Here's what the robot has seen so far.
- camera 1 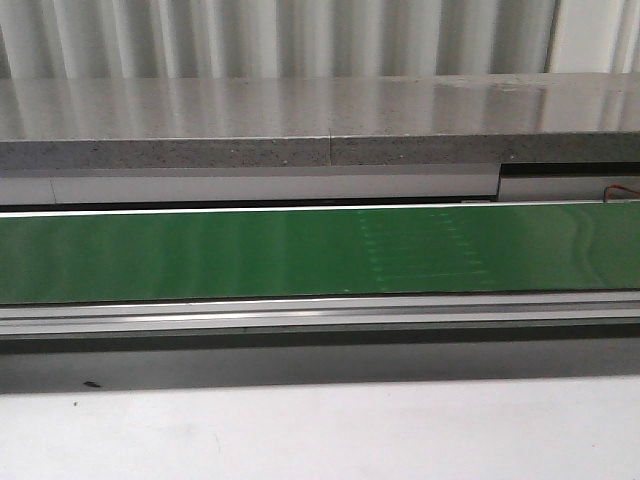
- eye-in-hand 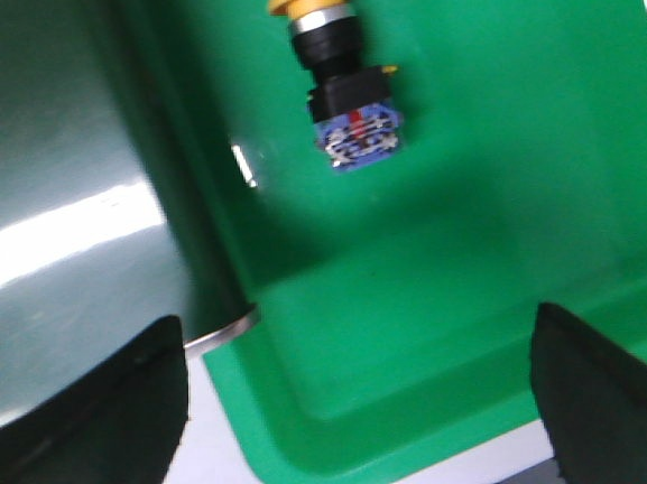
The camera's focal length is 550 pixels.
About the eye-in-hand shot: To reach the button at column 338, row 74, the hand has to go left.
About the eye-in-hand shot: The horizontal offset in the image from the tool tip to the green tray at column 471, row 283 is 5.1 cm right.
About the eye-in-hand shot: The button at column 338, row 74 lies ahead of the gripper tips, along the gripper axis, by 13.1 cm.
